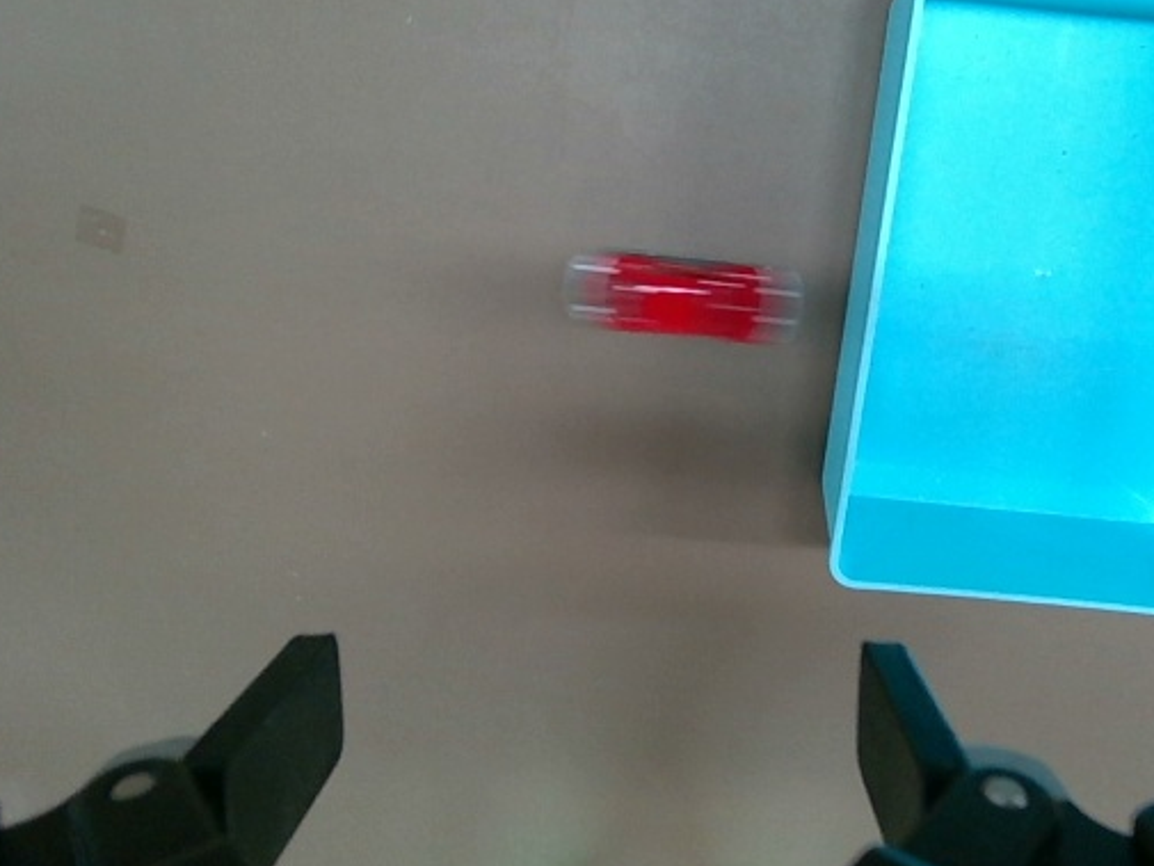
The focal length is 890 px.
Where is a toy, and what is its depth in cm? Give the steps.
Position in the image: (682, 300)
Edges: (568, 287), (796, 306)
Apparent size = sqrt((796 - 568)^2 + (306 - 287)^2) = 229 px
Real size ≈ 13.7 cm
Distance from the camera = focal length * real size / apparent size = 890 * 13.7 / 229 = 53.2 cm
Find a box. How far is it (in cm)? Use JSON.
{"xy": [1095, 270], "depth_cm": 52.2}
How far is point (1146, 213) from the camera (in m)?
0.514
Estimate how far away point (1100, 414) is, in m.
0.541
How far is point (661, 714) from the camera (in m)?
0.593
